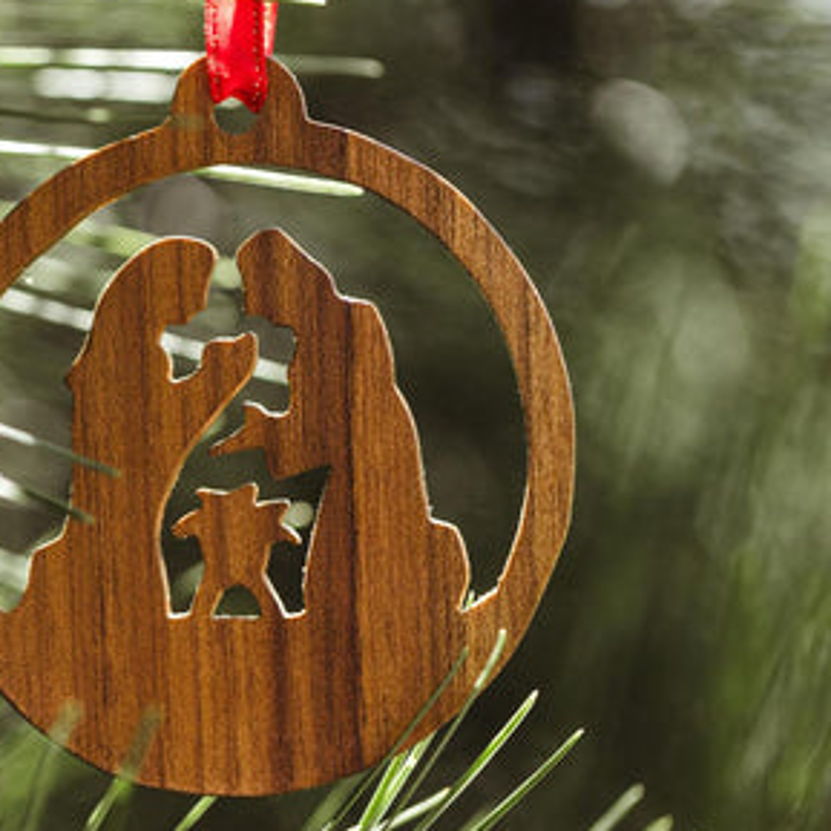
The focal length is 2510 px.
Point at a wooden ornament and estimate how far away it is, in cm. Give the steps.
Location: (332, 424)
Opposite edges: (240, 792), (268, 67)
Size in the image = √((268 - 240)² + (792 - 67)²) = 726 px
True size ≈ 8.3 cm
Depth = focal length · true size / size in the image = 2510 · 8.3 / 726 = 28.7 cm
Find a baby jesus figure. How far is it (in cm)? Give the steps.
Location: (237, 544)
Opposite edges: (211, 616), (240, 487)
Size in the image = √((240 - 211)² + (616 - 487)²) = 132 px
True size ≈ 1.6 cm
Depth = focal length · true size / size in the image = 2510 · 1.6 / 132 = 30.4 cm
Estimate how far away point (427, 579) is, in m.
0.287
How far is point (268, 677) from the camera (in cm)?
28.6
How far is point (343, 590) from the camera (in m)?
0.287
